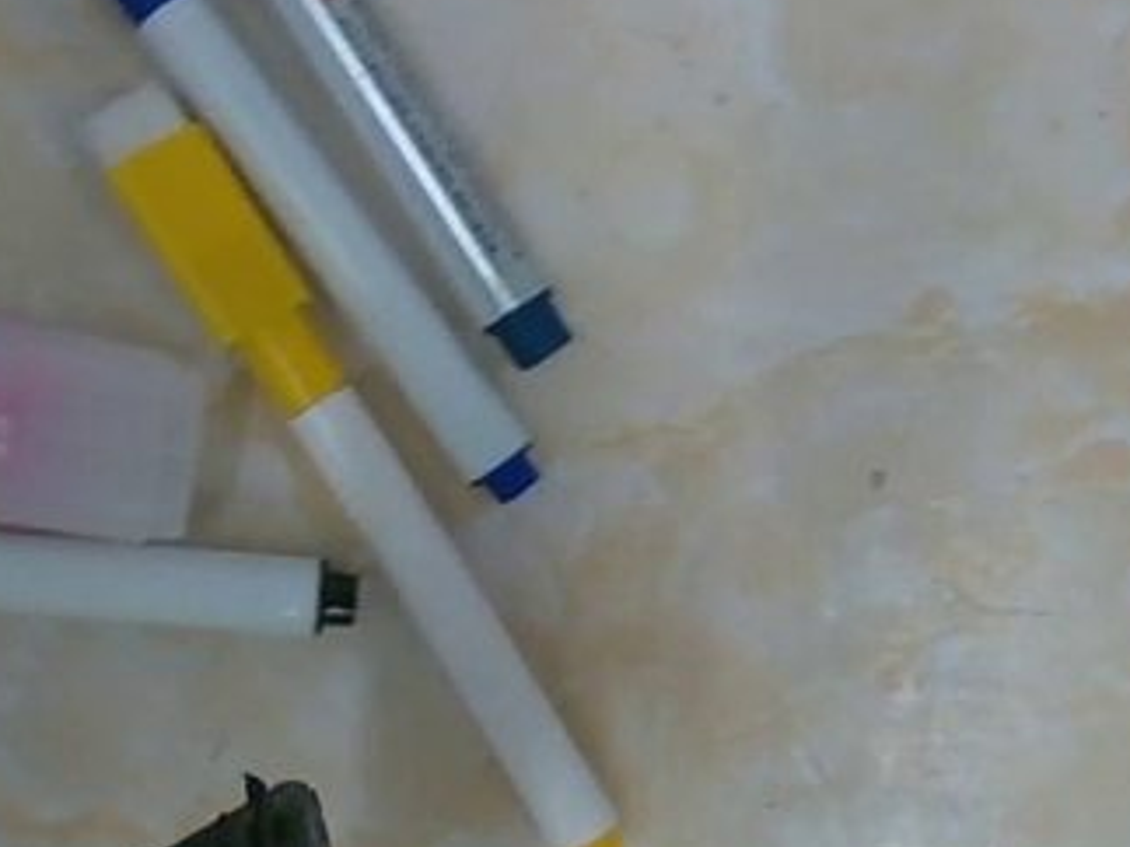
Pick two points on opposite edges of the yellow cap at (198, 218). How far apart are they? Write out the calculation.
Real size ≈ 4.3 cm
Edge pixels: (119, 99), (317, 396)
Apparent size = √((317 − 119)² + (396 − 99)²) = 357 px
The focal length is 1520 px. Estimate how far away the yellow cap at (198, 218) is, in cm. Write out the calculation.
Distance = focal length × real size ÷ apparent size = 1520 × 4.3 ÷ 357 = 18.3 cm
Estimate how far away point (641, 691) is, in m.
0.212
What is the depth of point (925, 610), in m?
0.224
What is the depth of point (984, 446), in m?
0.225
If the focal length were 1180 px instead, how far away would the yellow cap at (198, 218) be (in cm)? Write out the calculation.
Distance = focal length × real size ÷ apparent size = 1180 × 4.3 ÷ 357 = 14.2 cm
